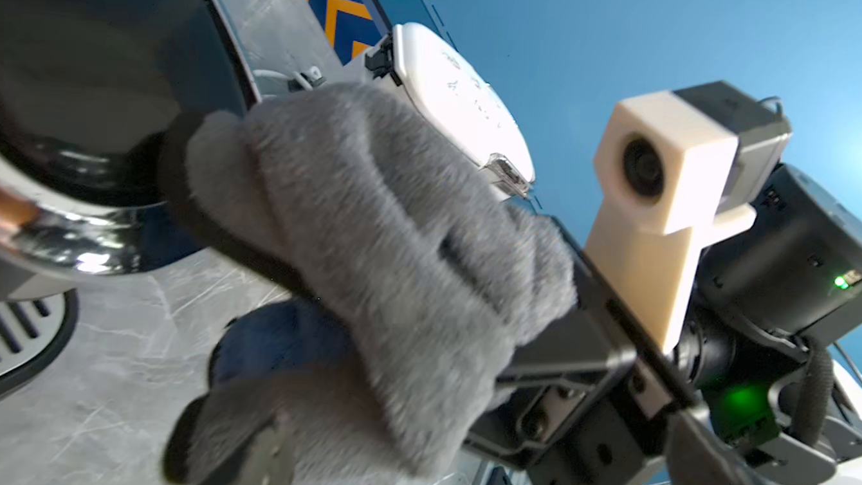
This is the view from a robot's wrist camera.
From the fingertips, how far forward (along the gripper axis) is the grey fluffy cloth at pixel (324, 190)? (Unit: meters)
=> 0.030
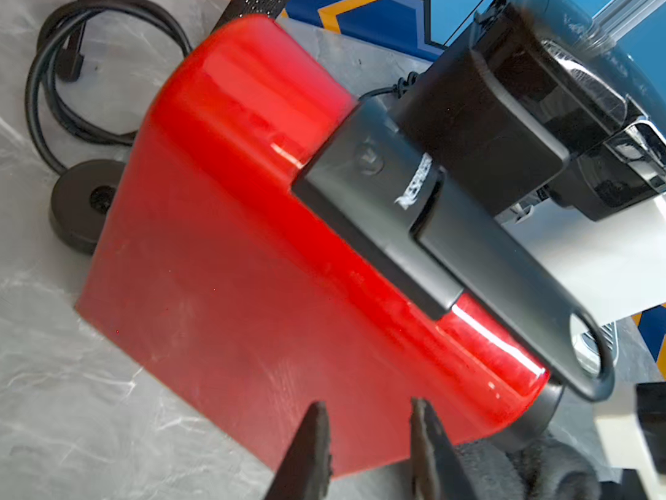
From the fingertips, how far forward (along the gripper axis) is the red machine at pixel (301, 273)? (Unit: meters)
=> 0.066
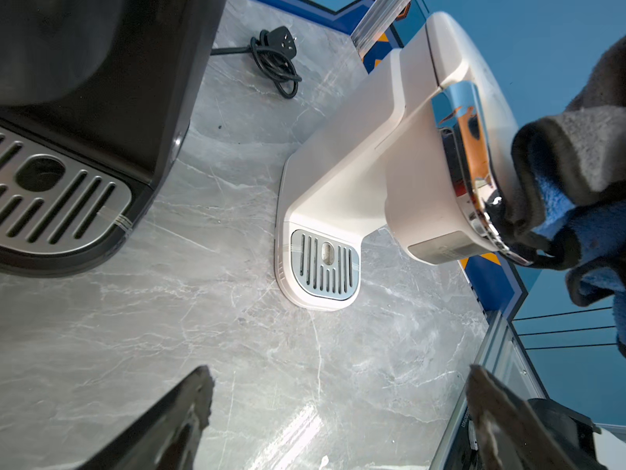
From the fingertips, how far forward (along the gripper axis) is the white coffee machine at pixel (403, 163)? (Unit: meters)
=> 0.147
